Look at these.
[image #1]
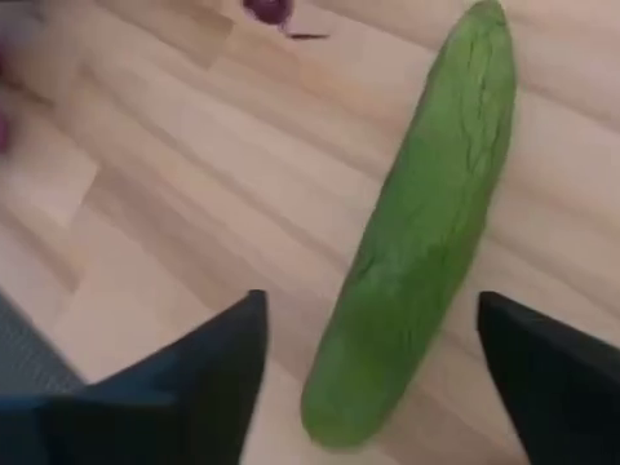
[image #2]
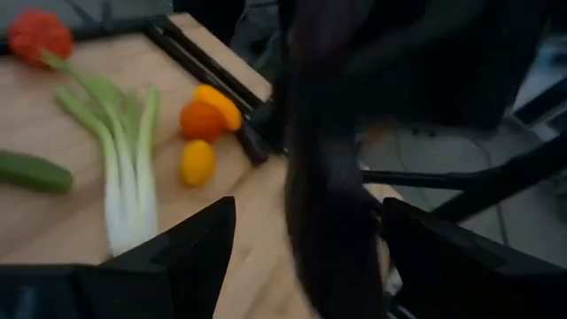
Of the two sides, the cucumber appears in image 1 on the right.
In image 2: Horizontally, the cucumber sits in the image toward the left.
